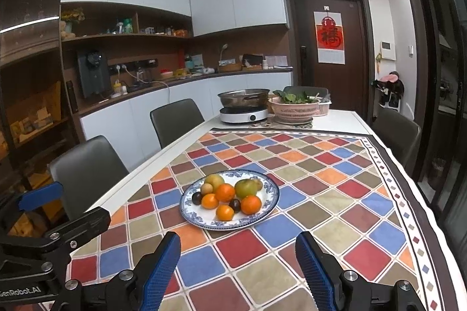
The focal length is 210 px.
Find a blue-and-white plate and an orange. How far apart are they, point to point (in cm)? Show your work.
Blue-and-white plate: at (202, 217), depth ≈ 39.5 cm
Orange: at (250, 204), depth ≈ 38.2 cm
Offset in the image plane ≈ 9.8 cm
Depth offset = 39.5 - 38.2 = 1.3 cm
Straight-line distance = sqrt(offset in the image plane^2 + depth offset^2) = sqrt(9.8^2 + 1.3^2) = 9.9 cm
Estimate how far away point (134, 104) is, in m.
1.161
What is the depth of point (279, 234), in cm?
34.8
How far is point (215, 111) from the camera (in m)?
2.190
